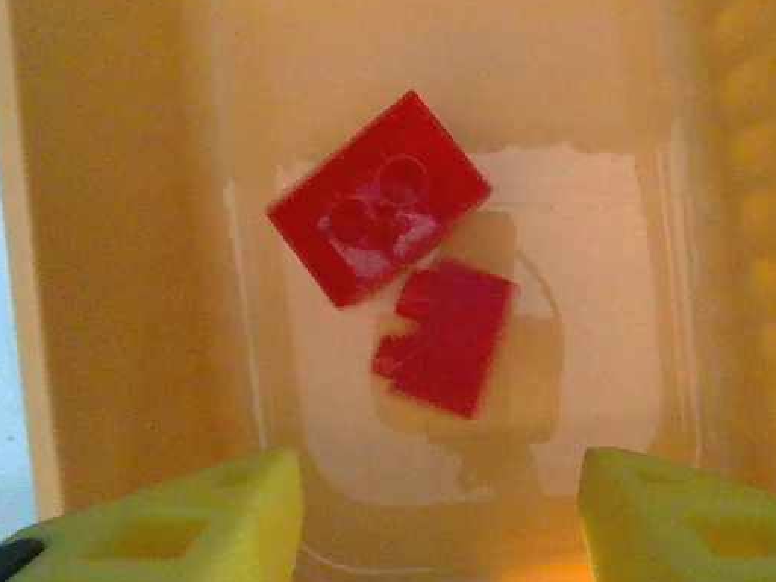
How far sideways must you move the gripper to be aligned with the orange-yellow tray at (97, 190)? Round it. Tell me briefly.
My estimate is 7 cm to the left.
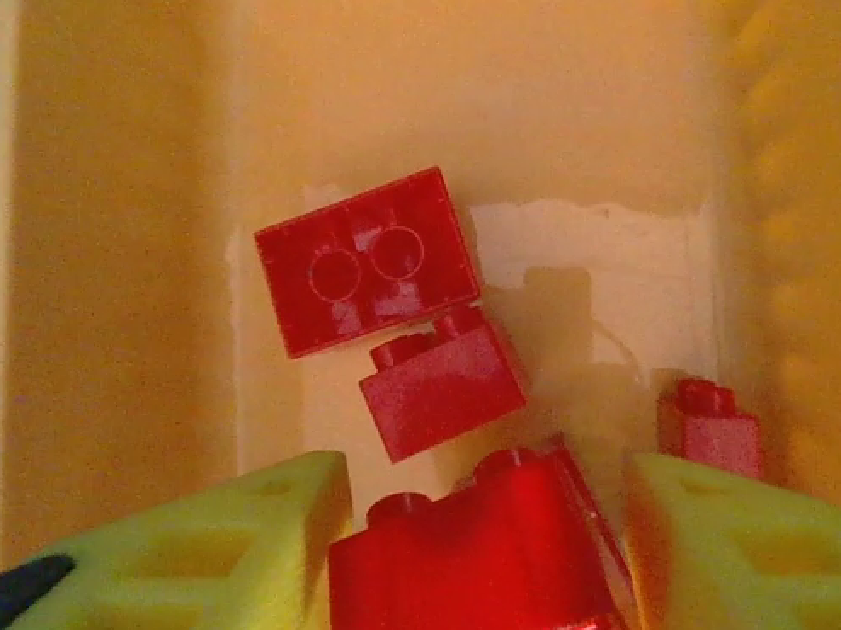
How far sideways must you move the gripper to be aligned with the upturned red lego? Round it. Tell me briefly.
My estimate is 3 cm to the left.
